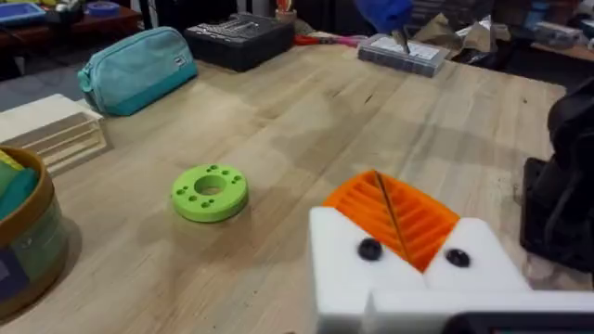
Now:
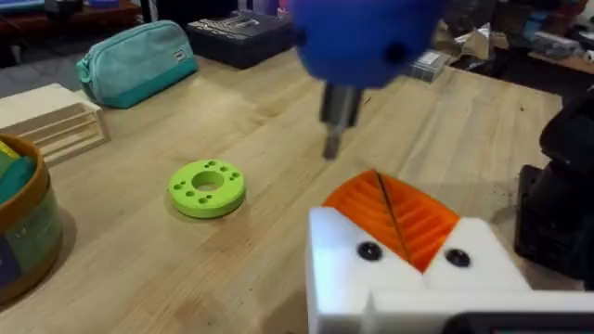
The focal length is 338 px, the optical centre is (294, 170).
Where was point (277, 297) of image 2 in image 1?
[281, 299]
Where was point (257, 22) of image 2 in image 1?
[256, 24]
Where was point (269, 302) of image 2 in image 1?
[274, 305]
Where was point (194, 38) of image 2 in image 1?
[193, 43]
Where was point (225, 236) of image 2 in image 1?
[228, 239]
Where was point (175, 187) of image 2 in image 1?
[178, 193]
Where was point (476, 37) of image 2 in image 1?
[477, 30]
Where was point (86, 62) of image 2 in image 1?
[87, 71]
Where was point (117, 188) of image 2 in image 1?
[121, 195]
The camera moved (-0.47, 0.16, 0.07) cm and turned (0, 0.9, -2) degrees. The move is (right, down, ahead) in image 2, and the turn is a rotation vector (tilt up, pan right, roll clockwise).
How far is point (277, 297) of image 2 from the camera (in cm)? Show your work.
In image 1: (281, 299)
Lens distortion: small
With the camera's turn undone = (281, 299) rotated by (0, -0.9, 2) degrees = (271, 298)
Shift in x = 271 - 277 = -6 px, too small to triangulate
Depth by eye ≈ 31.3 cm
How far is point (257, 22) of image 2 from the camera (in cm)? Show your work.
In image 1: (256, 24)
Lens distortion: small
With the camera's turn undone = (256, 24) rotated by (0, -0.9, 2) degrees = (256, 22)
Shift in x = 256 - 257 = -1 px, too small to triangulate
Depth by eye ≈ 80.2 cm
